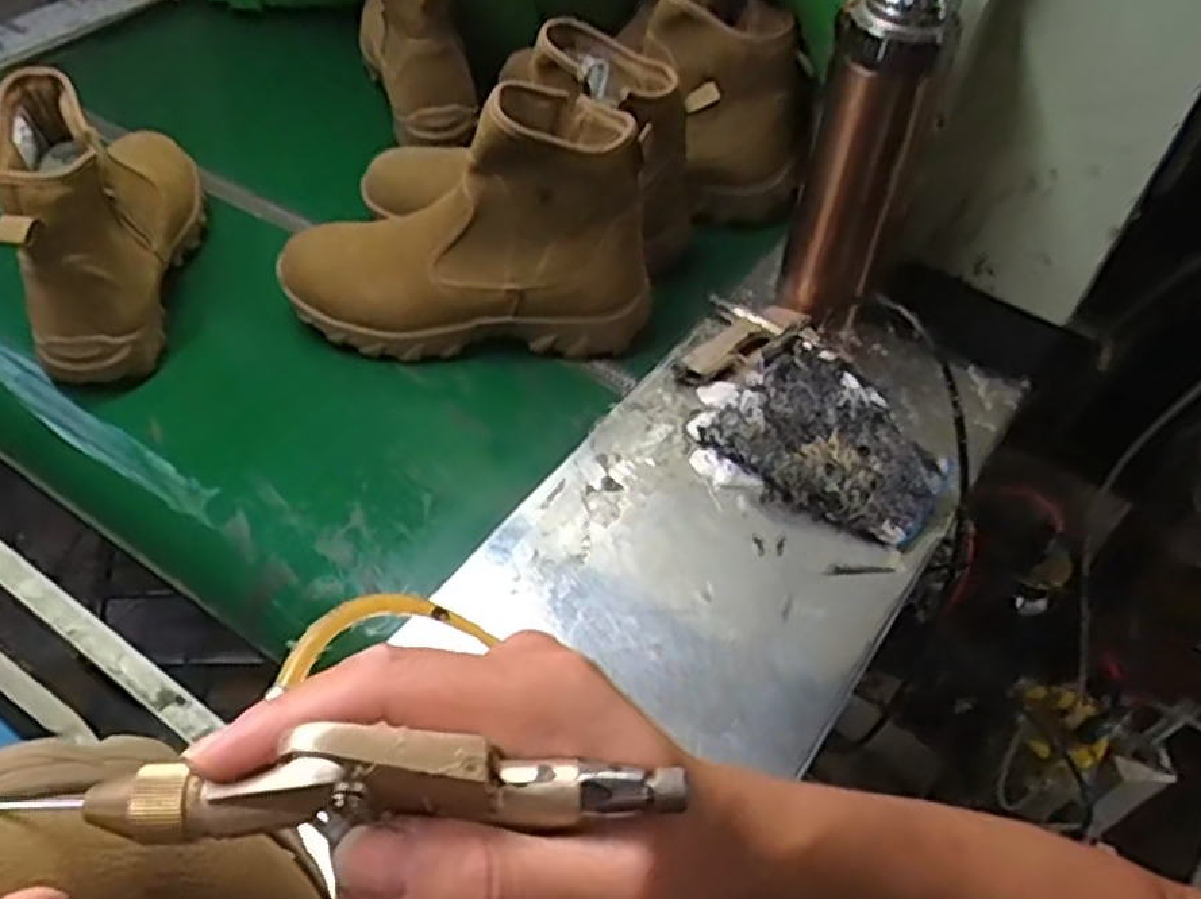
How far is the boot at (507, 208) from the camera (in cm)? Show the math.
Edge pixels: (275, 266), (647, 263)
Real size ≈ 28.2 cm
Size in pixels = √((647 − 275)² + (266 − 263)²) = 372 px
Focal length ≈ 910 px
Distance from the camera = focal length × real size ÷ size in pixels = 910 × 28.2 ÷ 372 = 69.0 cm
